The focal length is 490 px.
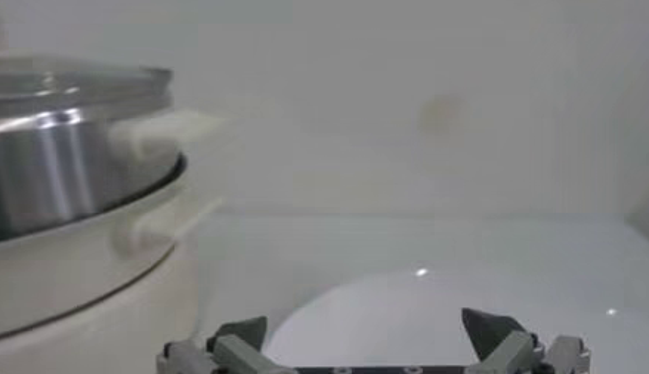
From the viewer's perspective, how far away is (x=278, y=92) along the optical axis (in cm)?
64.1

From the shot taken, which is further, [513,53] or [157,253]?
[513,53]

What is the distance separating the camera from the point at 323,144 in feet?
2.151

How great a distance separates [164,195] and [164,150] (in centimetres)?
5.9

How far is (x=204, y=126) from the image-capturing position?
34.3 cm

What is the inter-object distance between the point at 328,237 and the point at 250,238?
0.324ft

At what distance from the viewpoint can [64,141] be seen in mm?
276

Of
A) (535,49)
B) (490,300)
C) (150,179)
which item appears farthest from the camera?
(535,49)

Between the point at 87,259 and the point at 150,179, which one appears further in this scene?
the point at 150,179

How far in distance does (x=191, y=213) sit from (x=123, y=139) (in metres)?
0.075

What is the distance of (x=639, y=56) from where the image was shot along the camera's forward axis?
0.601 metres

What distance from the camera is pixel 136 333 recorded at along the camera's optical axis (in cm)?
34.0

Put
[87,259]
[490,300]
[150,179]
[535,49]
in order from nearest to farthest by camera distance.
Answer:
1. [87,259]
2. [150,179]
3. [490,300]
4. [535,49]

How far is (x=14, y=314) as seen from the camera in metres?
0.276

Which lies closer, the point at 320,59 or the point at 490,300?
the point at 490,300

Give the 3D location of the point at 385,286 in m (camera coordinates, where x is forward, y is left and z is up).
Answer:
(0.454, -0.057, -0.093)

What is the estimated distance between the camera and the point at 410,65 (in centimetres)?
62.0

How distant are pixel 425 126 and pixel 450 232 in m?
0.143

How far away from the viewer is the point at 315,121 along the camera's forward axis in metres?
0.648

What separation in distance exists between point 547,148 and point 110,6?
1.957 feet

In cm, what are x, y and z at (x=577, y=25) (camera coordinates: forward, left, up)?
(59.5, -31.2, 19.8)

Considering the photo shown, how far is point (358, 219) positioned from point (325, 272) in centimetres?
14.9

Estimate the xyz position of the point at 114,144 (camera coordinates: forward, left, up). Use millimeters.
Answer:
(301, 127, 26)
